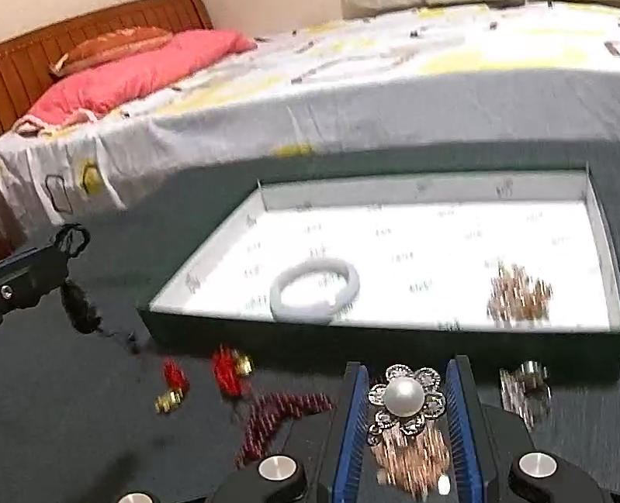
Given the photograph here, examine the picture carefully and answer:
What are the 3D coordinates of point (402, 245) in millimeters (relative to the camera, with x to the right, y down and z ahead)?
(74, -5, 379)

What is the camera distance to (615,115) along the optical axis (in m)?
0.497

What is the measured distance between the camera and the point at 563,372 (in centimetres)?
22.4

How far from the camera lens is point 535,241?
1.103ft

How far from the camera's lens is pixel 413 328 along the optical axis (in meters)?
0.245

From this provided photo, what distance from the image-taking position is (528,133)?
1.846 ft

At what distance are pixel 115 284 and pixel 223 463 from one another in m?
0.276

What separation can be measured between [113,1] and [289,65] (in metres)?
1.358

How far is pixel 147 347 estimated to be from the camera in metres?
0.354

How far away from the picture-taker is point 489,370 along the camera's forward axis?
0.796 ft

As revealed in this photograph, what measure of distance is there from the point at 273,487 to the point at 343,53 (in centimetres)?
108.8

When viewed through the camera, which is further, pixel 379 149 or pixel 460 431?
pixel 379 149

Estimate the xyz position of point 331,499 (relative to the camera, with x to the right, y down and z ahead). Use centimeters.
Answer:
(0.2, 4.3, 7.5)

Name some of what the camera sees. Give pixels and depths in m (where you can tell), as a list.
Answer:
- white bangle (316,287)
- bed (441,87): 0.605 m
- dark red beaded strand (277,413)
- pearl flower brooch (405,398): 0.119 m

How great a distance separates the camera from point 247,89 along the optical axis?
0.893 meters

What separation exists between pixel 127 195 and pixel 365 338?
0.827 meters

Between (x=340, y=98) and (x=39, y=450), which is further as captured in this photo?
(x=340, y=98)

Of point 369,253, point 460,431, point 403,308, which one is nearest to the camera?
point 460,431
